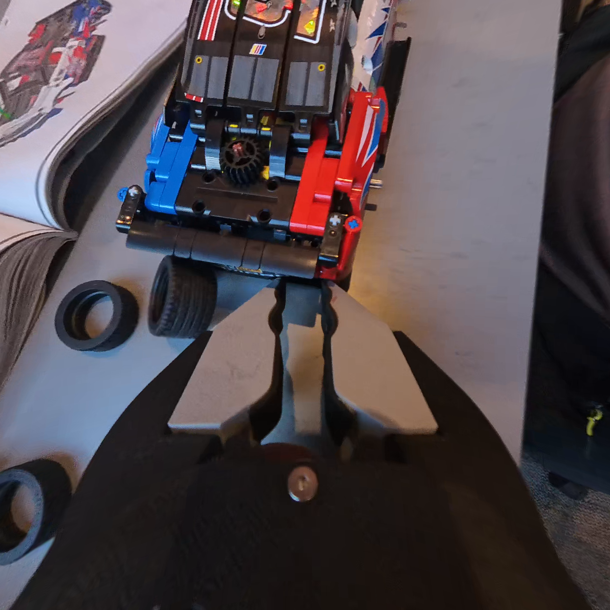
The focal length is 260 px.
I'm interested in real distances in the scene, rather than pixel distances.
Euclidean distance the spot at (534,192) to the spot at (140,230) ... 8.8 inches
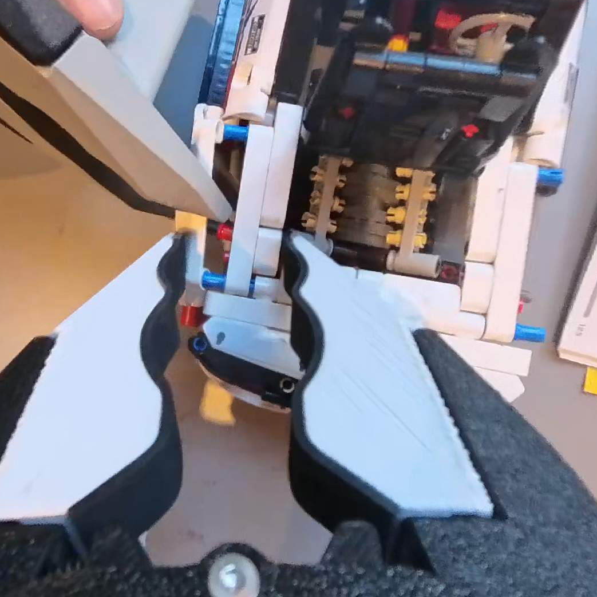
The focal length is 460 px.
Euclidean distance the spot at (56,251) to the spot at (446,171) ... 6.2 inches
